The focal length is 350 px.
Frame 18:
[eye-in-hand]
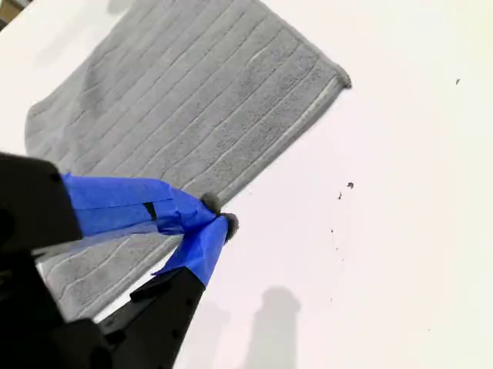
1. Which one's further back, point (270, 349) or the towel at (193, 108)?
the towel at (193, 108)
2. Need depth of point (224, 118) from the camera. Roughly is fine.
264 mm
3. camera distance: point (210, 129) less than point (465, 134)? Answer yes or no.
no
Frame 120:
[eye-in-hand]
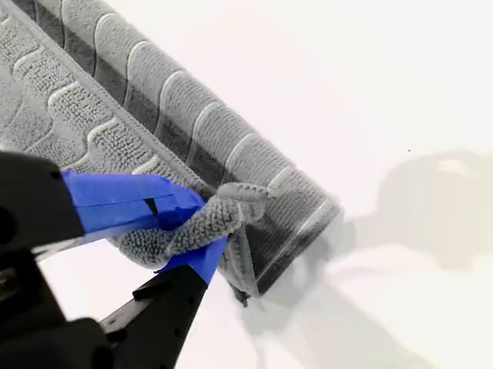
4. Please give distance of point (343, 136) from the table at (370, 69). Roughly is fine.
33 mm
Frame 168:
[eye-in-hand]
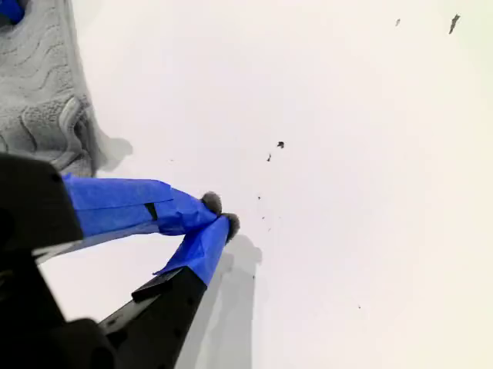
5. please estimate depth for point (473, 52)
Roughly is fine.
151 mm
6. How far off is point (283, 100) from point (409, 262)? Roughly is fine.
98 mm
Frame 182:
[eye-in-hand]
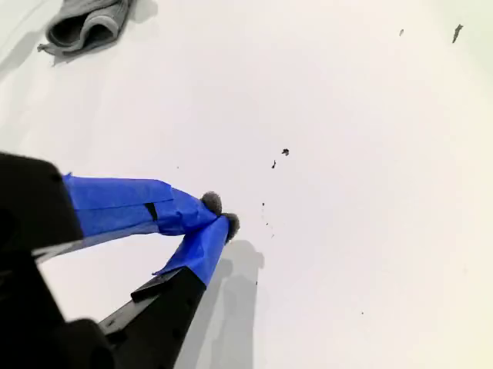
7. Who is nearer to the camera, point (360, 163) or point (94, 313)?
point (360, 163)
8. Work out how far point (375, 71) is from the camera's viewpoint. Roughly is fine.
173 mm
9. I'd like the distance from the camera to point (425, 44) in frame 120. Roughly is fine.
149 mm
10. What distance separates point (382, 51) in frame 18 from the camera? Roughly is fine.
217 mm
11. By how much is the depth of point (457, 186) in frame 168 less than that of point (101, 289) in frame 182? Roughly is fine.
48 mm
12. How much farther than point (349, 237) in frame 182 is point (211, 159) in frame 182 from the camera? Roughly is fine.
45 mm
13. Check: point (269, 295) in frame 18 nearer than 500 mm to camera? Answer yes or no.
yes
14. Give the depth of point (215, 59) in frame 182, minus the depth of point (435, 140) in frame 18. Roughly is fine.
39 mm
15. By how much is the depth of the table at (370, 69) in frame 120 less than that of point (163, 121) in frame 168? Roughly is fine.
47 mm
